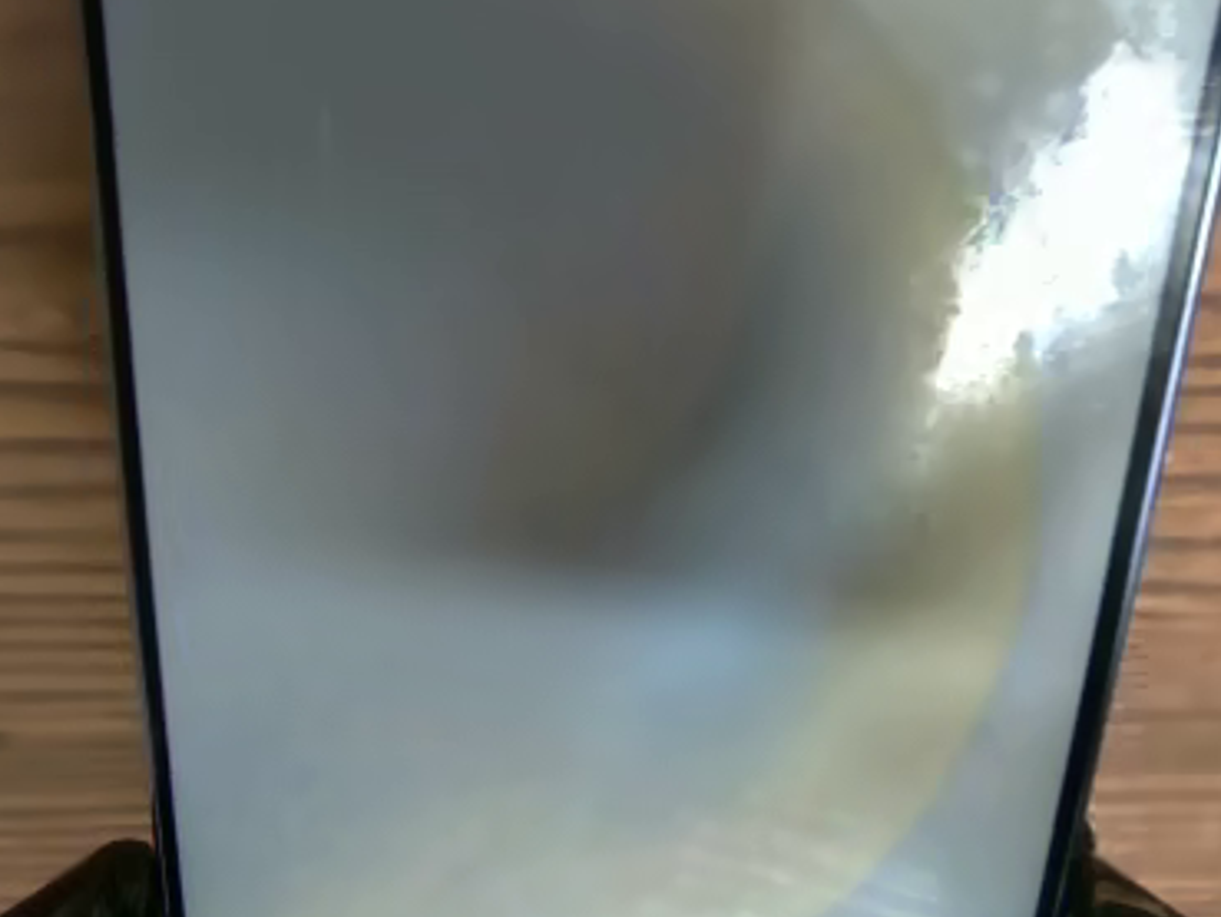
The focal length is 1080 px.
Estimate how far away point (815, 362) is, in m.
0.074
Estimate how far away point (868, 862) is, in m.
0.089
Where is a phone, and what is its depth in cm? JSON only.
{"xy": [660, 236], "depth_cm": 7.1}
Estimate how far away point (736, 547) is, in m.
0.079
